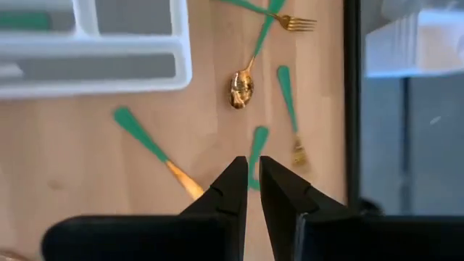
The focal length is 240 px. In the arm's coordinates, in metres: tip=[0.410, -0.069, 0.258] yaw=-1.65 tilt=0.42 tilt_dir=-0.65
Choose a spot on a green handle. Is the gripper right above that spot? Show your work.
Green handle: at (125, 118)
Where the gripper would land: (198, 142)
Gap right in the picture: about -0.104 m
Gap up in the picture: about 0.035 m
Picture right, in the arm's axes = (cos(yaw), sin(yaw)) = (cos(-1.65), sin(-1.65)) = (-0.079, -0.997)
Picture up, in the arm's axes = (-sin(yaw), cos(yaw)) = (0.997, -0.079)
Move = gap right * picture right + gap up * picture up = -0.104 * (-0.079, -0.997) + 0.035 * (0.997, -0.079) = (0.043, 0.101) m
Target = tip + move = (0.410, -0.069) + (0.043, 0.101) = (0.453, 0.032) m
Length of the move = sqrt(0.043^2 + 0.101^2) = 0.110 m
Lined up (within 0.02 m)? 0.110 >= 0.02, so no
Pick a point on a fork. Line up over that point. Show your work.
Fork: at (293, 24)
Where the gripper would land: (198, 142)
Gap right in the picture: about 0.158 m
Gap up in the picture: about 0.196 m
Picture right, in the arm's axes = (cos(yaw), sin(yaw)) = (cos(-1.65), sin(-1.65)) = (-0.079, -0.997)
Picture up, in the arm's axes = (-sin(yaw), cos(yaw)) = (0.997, -0.079)
Move = gap right * picture right + gap up * picture up = 0.158 * (-0.079, -0.997) + 0.196 * (0.997, -0.079) = (0.183, -0.173) m
Target = tip + move = (0.410, -0.069) + (0.183, -0.173) = (0.593, -0.242) m
Length of the move = sqrt(0.183^2 + (-0.173)^2) = 0.252 m
Already lined up (within 0.02 m)? 0.252 >= 0.02, so no
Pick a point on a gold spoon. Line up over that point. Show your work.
Gold spoon: at (242, 85)
Where the gripper would land: (198, 142)
Gap right in the picture: about 0.066 m
Gap up in the picture: about 0.087 m
Picture right, in the arm's axes = (cos(yaw), sin(yaw)) = (cos(-1.65), sin(-1.65)) = (-0.079, -0.997)
Picture up, in the arm's axes = (-sin(yaw), cos(yaw)) = (0.997, -0.079)
Move = gap right * picture right + gap up * picture up = 0.066 * (-0.079, -0.997) + 0.087 * (0.997, -0.079) = (0.082, -0.073) m
Target = tip + move = (0.410, -0.069) + (0.082, -0.073) = (0.492, -0.142) m
Length of the move = sqrt(0.082^2 + (-0.073)^2) = 0.110 m
Already lined up (within 0.02 m)? 0.110 >= 0.02, so no
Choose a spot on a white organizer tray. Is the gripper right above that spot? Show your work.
White organizer tray: at (80, 43)
Where the gripper would land: (198, 142)
Gap right in the picture: about -0.145 m
Gap up in the picture: about 0.121 m
Picture right, in the arm's axes = (cos(yaw), sin(yaw)) = (cos(-1.65), sin(-1.65)) = (-0.079, -0.997)
Picture up, in the arm's axes = (-sin(yaw), cos(yaw)) = (0.997, -0.079)
Move = gap right * picture right + gap up * picture up = -0.145 * (-0.079, -0.997) + 0.121 * (0.997, -0.079) = (0.132, 0.135) m
Target = tip + move = (0.410, -0.069) + (0.132, 0.135) = (0.542, 0.066) m
Length of the move = sqrt(0.132^2 + 0.135^2) = 0.189 m
Lined up (within 0.02 m)? 0.189 >= 0.02, so no
